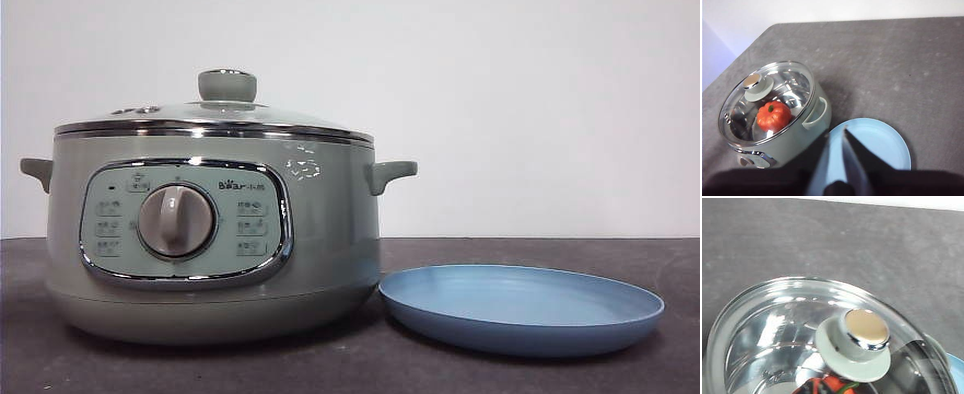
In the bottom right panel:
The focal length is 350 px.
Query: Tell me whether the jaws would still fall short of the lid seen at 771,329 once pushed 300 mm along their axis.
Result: nope
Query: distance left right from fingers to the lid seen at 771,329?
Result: left: 4.8 cm
